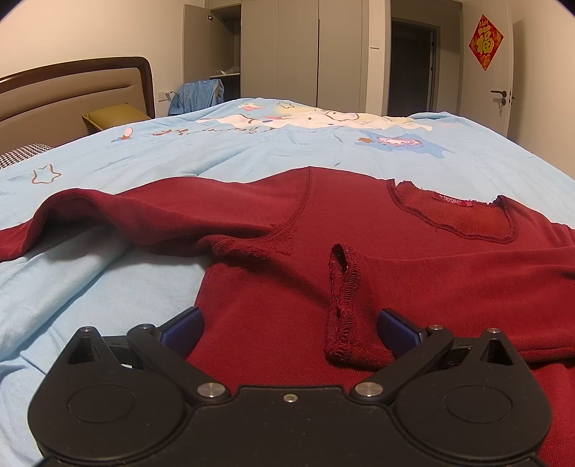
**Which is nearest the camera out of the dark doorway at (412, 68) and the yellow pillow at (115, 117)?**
yellow pillow

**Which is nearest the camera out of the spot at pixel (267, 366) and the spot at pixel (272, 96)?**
spot at pixel (267, 366)

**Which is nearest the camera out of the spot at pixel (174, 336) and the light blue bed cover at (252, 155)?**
spot at pixel (174, 336)

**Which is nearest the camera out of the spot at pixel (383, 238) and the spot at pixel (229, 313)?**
spot at pixel (229, 313)

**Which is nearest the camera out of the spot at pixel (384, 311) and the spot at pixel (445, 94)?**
spot at pixel (384, 311)

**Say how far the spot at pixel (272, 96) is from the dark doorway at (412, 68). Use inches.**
90.6

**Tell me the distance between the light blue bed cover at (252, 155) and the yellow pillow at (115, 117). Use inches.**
54.9

